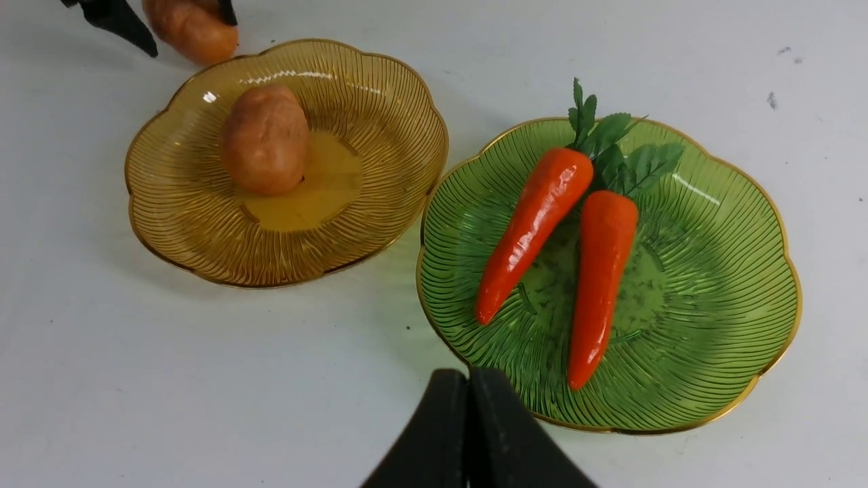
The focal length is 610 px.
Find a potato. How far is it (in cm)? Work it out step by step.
Position in the image: (266, 133)
Edge pixels: (264, 85), (264, 195)
Apparent size = 195 − 85 = 110 px
Actual size ≈ 8.9 cm
Distance from the camera = focal length × actual size / apparent size = 610 × 8.9 / 110 = 49.4 cm
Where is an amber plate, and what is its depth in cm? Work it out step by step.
Position in the image: (251, 241)
Edge pixels: (129, 211), (441, 118)
Apparent size = √((441 − 129)² + (211 − 118)²) = 326 px
Actual size ≈ 25.6 cm
Distance from the camera = focal length × actual size / apparent size = 610 × 25.6 / 326 = 47.9 cm
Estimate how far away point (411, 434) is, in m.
0.090
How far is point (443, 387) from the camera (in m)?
0.106
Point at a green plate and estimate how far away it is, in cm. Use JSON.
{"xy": [709, 297], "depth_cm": 44.4}
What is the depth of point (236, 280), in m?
0.445
